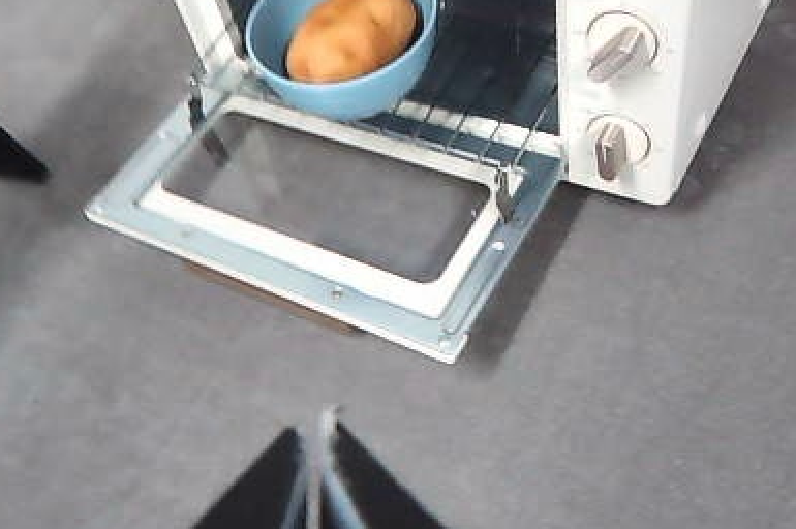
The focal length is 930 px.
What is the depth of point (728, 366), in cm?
53.3
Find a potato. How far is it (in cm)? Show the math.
Location: (362, 23)
Edge pixels: (286, 66), (412, 3)
Size in the image = sqrt((412 - 286)^2 + (66 - 3)^2) = 141 px
True size: about 8.8 cm
Distance = focal length * true size / size in the image = 930 * 8.8 / 141 = 58.0 cm
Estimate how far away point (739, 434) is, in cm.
50.9
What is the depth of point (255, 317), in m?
0.630
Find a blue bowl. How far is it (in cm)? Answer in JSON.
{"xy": [362, 96], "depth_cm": 56.2}
